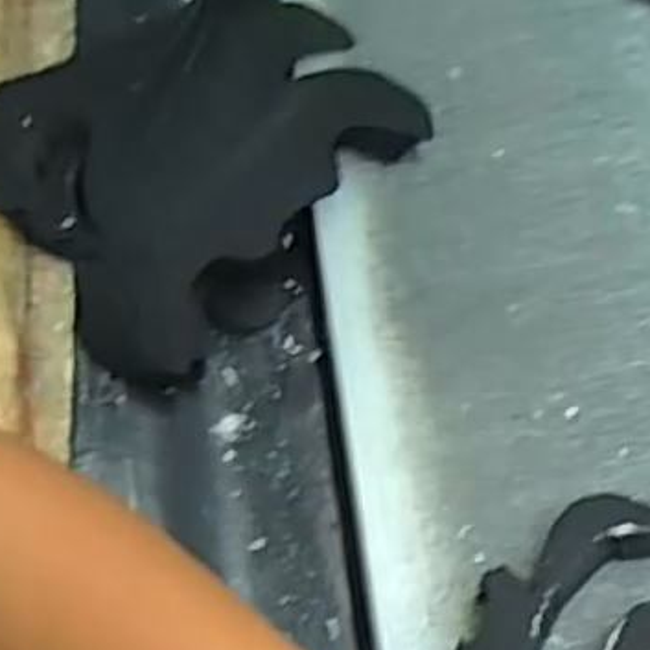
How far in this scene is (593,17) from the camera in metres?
0.72

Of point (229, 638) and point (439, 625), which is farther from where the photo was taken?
point (439, 625)

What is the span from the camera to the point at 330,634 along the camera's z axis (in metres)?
0.51

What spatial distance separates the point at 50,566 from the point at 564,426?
0.28 m

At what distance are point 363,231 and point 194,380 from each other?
0.13 meters

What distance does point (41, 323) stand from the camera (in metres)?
0.58

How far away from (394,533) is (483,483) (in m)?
0.05

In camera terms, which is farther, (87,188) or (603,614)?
(87,188)

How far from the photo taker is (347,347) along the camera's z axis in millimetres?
569

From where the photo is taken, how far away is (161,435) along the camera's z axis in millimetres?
557

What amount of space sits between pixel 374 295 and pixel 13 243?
0.661 ft

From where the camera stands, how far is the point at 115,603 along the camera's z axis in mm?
388

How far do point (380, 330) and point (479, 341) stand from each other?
55 mm

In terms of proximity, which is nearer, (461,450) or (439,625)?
(439,625)

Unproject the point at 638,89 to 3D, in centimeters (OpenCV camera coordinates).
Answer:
(20.4, -15.3, 68.2)

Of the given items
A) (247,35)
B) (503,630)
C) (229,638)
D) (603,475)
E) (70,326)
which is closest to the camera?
(229,638)

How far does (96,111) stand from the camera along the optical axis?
2.040 ft

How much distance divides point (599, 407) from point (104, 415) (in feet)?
0.86

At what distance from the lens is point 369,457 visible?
1.744ft

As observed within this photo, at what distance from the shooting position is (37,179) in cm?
59.5

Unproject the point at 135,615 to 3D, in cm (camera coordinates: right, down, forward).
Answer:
(-7.1, 10.9, 38.8)

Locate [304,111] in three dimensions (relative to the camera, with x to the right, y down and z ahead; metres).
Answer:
(-0.011, -0.125, 0.634)

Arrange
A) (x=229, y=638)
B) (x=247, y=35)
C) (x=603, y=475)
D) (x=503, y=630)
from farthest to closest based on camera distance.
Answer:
(x=247, y=35)
(x=603, y=475)
(x=503, y=630)
(x=229, y=638)
